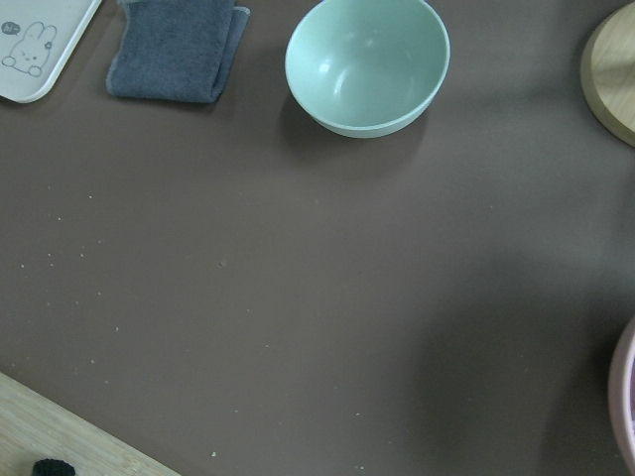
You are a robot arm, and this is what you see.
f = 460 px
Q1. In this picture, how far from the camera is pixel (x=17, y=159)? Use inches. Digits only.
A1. 19.1

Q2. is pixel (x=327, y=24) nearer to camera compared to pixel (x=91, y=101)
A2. Yes.

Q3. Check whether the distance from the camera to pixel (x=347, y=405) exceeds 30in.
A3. No.

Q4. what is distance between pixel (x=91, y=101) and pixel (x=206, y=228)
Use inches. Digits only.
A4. 8.0

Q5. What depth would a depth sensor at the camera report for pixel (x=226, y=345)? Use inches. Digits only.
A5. 15.6

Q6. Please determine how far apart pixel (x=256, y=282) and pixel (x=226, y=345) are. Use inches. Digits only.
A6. 2.4

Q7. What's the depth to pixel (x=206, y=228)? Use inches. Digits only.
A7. 16.8

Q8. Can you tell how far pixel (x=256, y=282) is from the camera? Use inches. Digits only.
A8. 15.9

